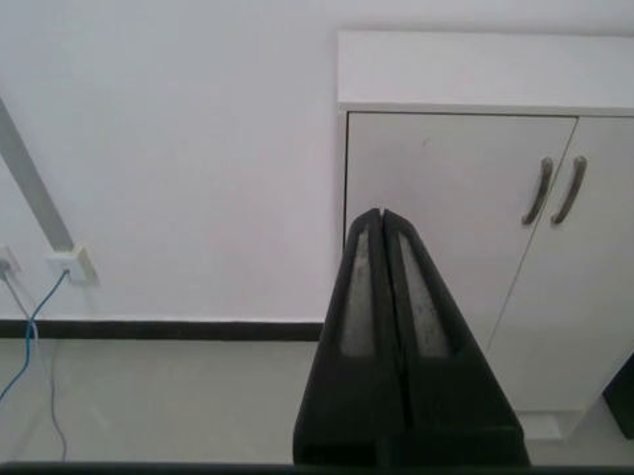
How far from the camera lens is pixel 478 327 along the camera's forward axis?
0.56 m

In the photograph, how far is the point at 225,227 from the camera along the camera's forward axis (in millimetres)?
754

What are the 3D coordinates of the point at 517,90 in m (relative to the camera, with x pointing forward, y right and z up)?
(0.378, 0.180, 0.133)

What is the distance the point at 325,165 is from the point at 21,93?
1.395 feet

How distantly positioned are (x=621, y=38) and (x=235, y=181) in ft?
1.85

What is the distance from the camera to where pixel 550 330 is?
1.827ft

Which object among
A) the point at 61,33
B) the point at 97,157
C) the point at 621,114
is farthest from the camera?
the point at 97,157

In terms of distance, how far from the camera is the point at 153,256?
2.637 feet

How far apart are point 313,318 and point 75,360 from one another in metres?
0.51

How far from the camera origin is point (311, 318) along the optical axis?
0.91m

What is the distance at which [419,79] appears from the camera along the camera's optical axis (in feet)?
1.29

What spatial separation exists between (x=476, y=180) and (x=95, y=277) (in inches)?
28.80

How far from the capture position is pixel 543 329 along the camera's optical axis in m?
0.56

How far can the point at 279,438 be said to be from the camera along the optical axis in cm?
80.0

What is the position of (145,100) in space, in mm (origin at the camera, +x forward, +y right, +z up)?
(613, -234, 188)

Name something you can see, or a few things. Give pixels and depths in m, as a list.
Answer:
- white cabinet (546, 172): 0.393 m

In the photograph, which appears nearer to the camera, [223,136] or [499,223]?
[499,223]

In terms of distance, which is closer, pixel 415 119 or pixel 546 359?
pixel 415 119
